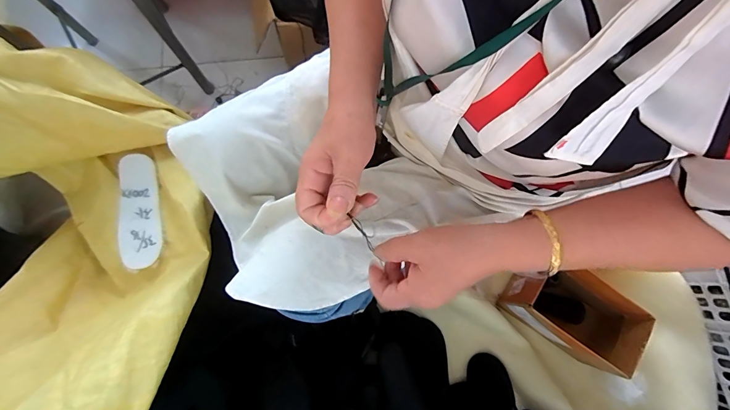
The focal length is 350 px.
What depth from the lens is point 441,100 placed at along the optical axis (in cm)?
27.8

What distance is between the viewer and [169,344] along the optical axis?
50.8 cm

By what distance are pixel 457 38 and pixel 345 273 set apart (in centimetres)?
27.6

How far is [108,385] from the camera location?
461 mm

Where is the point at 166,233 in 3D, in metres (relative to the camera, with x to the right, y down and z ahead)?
(-0.349, 0.050, 0.618)

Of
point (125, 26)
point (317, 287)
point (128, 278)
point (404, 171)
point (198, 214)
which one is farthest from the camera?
point (125, 26)

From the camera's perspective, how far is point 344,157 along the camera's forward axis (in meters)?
0.29

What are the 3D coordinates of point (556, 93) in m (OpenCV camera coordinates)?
(0.107, -0.062, 0.197)

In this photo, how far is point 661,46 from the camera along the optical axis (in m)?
0.16

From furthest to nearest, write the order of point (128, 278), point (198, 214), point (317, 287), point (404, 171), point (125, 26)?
point (125, 26)
point (128, 278)
point (198, 214)
point (404, 171)
point (317, 287)

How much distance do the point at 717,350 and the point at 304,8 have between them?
3.531ft

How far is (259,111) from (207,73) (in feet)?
2.12

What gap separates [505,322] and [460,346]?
119 mm

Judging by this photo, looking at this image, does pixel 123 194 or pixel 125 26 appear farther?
pixel 125 26

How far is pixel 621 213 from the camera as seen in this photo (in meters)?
0.28

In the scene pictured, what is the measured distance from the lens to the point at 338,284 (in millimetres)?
419

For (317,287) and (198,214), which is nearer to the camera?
(317,287)

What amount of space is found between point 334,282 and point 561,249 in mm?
242

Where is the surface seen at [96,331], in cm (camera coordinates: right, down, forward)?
(-40.4, 19.1, 52.9)

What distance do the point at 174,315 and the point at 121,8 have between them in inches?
41.38

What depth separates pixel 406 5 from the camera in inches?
10.45

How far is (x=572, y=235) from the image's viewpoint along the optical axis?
0.946 feet

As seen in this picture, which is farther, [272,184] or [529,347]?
[529,347]
